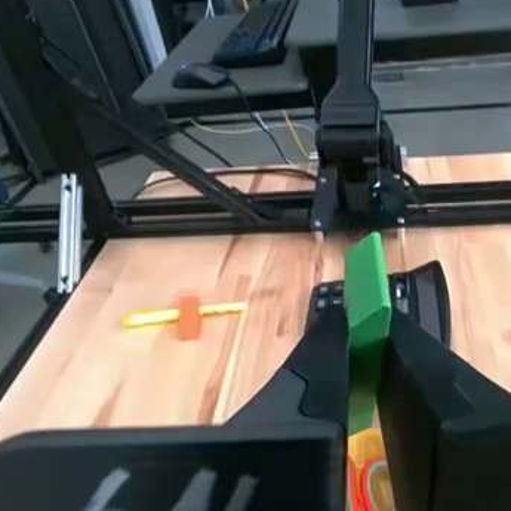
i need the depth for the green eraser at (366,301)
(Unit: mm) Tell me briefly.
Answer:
Seen from the camera, the green eraser at (366,301) lies at a depth of 92mm.
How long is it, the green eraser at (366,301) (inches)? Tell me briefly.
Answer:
In the real world, the longest dimension of the green eraser at (366,301) is about 1.5in.
